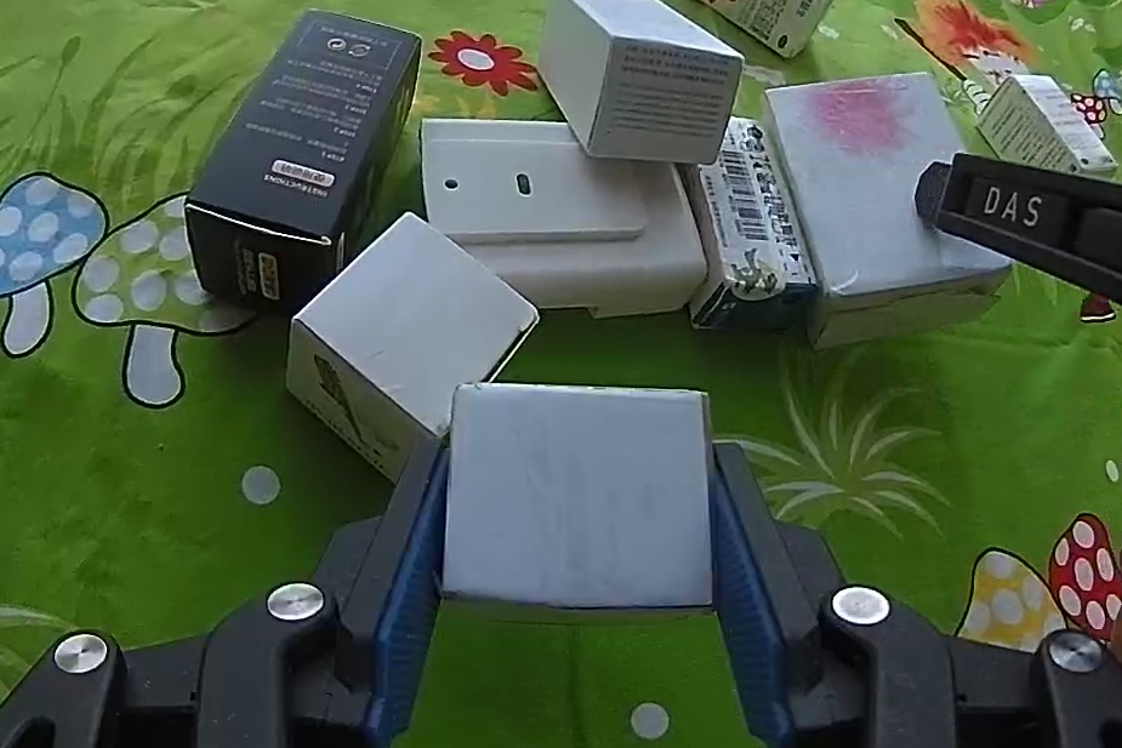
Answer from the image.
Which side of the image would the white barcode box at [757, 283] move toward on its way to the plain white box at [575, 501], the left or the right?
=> left
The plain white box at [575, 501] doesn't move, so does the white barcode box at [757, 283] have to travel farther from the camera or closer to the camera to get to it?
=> closer
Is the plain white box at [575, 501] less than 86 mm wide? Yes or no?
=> yes
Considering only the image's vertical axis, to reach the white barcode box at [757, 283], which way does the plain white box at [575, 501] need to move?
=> up
